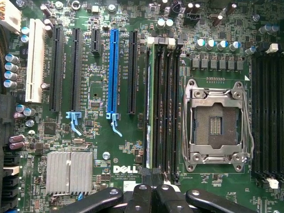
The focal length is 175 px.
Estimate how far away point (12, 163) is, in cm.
18.0
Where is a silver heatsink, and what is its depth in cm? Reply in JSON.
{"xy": [69, 172], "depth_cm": 17.9}
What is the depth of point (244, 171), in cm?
19.8
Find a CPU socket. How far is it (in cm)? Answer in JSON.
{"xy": [216, 123], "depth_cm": 19.6}
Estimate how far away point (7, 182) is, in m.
0.17
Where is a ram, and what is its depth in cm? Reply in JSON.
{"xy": [151, 111], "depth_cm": 17.7}
